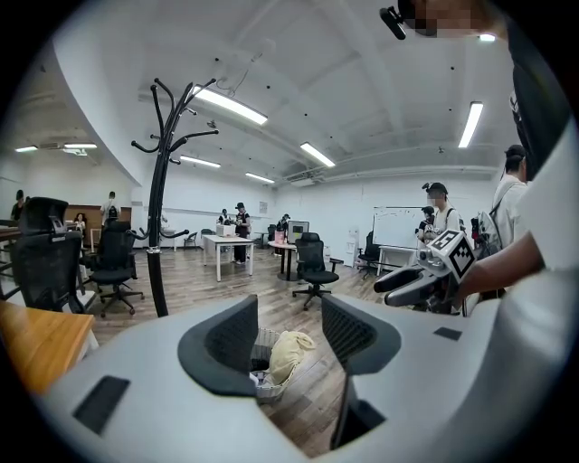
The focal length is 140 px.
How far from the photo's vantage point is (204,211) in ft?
15.238

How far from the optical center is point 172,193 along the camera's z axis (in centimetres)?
373.0

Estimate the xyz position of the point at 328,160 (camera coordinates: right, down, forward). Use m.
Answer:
(0.946, -1.726, 3.047)

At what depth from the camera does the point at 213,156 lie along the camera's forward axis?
392.1 centimetres

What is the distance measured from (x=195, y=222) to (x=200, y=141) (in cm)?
281.9

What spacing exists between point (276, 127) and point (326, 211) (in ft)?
10.187

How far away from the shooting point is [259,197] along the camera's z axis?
617.5 cm

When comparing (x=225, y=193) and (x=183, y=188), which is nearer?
(x=183, y=188)

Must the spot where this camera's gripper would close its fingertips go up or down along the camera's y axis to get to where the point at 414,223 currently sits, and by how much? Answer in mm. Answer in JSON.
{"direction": "up", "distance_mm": 205}

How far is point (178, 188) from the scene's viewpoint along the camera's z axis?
3857mm

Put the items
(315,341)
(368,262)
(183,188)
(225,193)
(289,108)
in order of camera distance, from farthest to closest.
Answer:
(225,193) → (183,188) → (368,262) → (289,108) → (315,341)

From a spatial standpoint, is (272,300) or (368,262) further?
(368,262)

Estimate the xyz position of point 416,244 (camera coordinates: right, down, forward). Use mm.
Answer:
(2653, 287, 2247)

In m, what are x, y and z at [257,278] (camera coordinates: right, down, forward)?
(-0.666, 0.962, 2.651)

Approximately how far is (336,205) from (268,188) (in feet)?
11.510

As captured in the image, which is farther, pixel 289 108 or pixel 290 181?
pixel 290 181

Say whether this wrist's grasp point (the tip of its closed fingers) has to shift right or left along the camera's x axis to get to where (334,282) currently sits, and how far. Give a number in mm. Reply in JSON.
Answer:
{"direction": "right", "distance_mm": 904}

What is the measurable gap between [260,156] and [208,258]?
11.918ft

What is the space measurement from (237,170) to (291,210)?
9.230 ft

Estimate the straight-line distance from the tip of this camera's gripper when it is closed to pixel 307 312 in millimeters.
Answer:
1836

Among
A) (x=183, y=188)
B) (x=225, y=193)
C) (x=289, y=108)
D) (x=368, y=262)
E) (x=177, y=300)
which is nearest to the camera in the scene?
(x=177, y=300)

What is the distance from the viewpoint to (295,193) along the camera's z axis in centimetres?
582.7

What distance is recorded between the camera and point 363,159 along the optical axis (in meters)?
3.685

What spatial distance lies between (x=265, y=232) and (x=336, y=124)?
16.307 ft

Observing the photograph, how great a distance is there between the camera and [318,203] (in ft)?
16.368

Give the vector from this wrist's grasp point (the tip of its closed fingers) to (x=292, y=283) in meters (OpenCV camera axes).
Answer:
(0.042, 0.968, 2.431)

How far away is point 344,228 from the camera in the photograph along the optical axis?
4246mm
